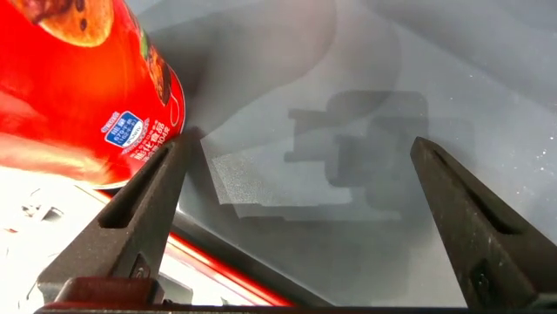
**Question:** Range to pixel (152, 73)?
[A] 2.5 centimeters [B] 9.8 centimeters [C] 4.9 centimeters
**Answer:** B

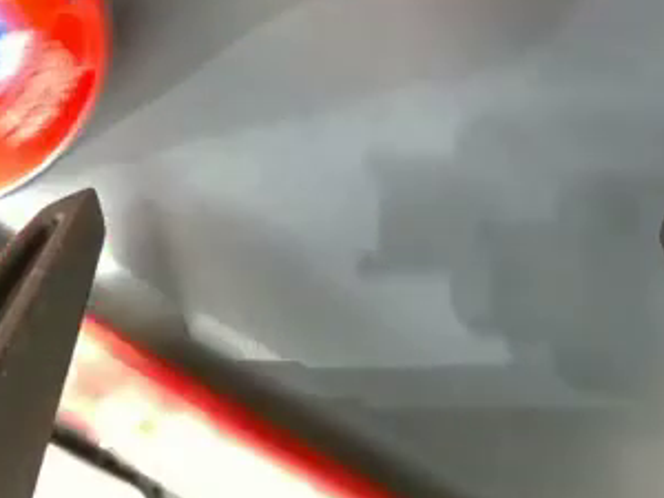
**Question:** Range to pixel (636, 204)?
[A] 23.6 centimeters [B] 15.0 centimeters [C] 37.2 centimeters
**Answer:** B

